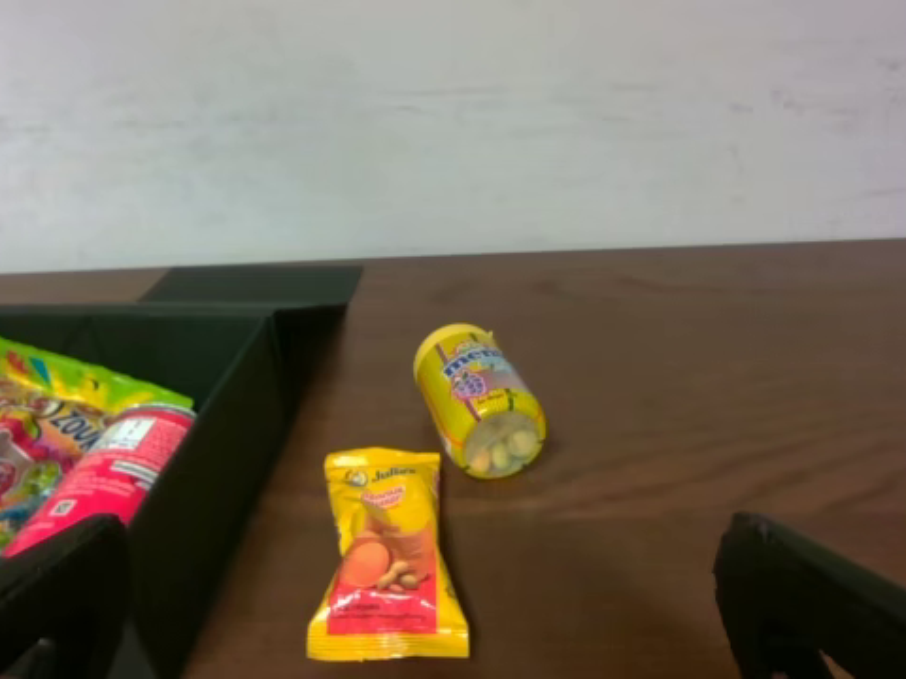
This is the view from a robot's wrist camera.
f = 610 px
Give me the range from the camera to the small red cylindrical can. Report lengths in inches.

10 inches

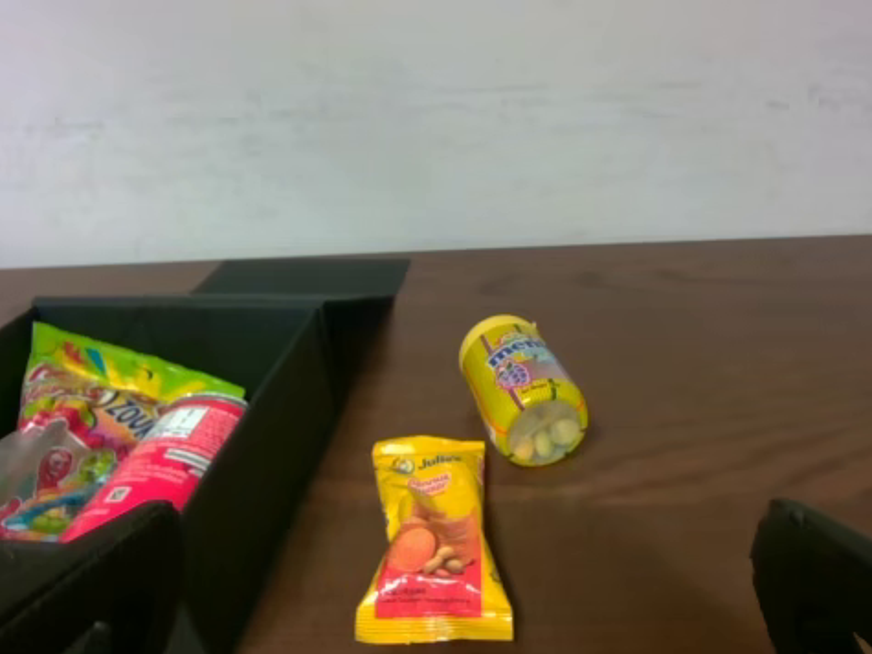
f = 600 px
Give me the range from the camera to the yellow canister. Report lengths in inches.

12 inches

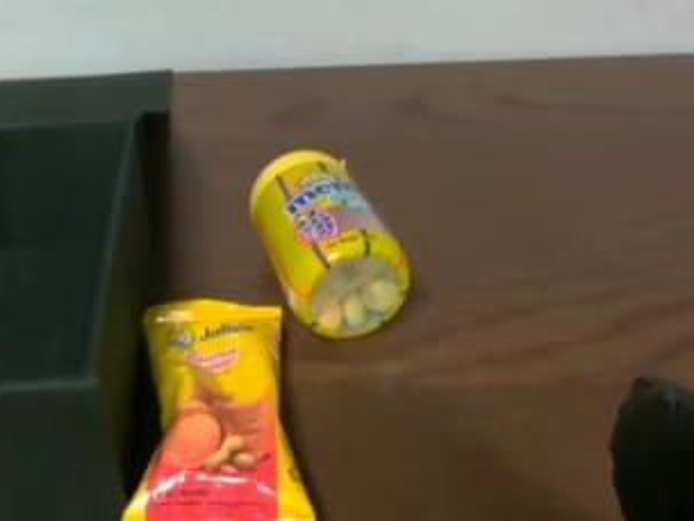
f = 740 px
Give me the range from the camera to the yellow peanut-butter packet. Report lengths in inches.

10 inches

